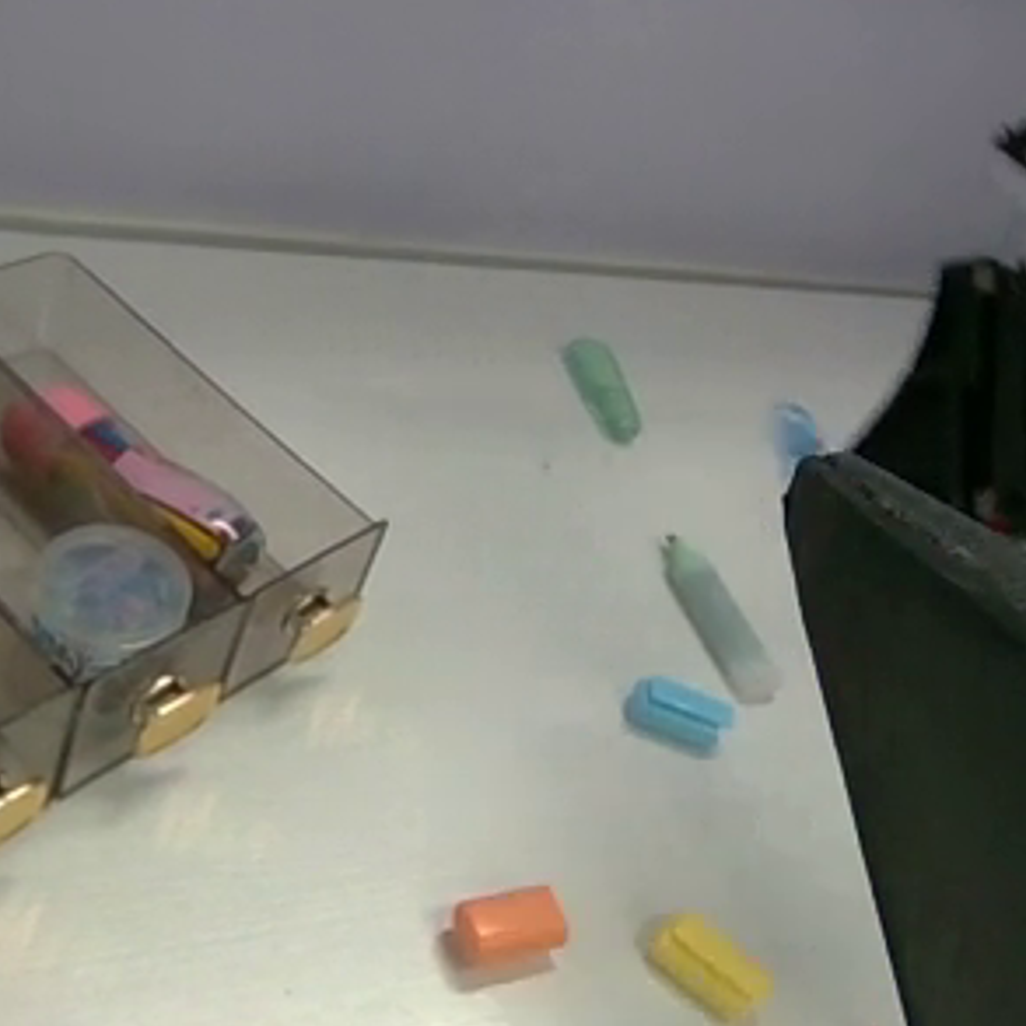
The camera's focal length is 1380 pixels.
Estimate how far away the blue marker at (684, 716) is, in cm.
62.6
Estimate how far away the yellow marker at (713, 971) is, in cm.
48.6
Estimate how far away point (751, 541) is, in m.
0.75
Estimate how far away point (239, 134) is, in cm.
84.1
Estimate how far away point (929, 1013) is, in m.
0.11
